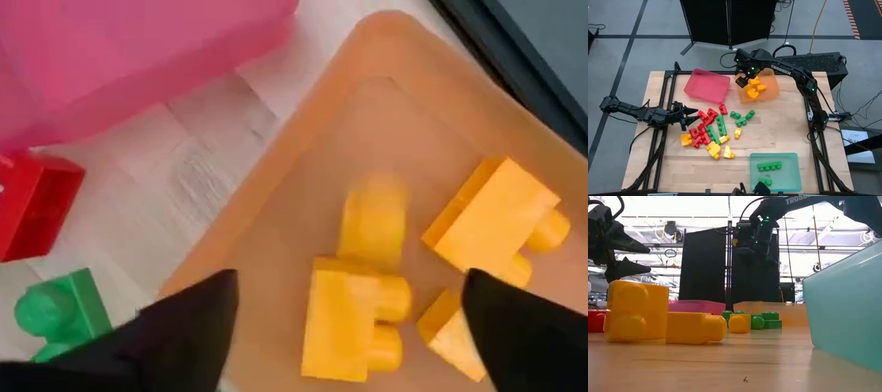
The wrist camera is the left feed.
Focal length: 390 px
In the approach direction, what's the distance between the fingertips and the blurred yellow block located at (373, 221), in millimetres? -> ~117 mm
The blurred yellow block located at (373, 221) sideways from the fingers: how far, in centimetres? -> 2.3 cm to the right
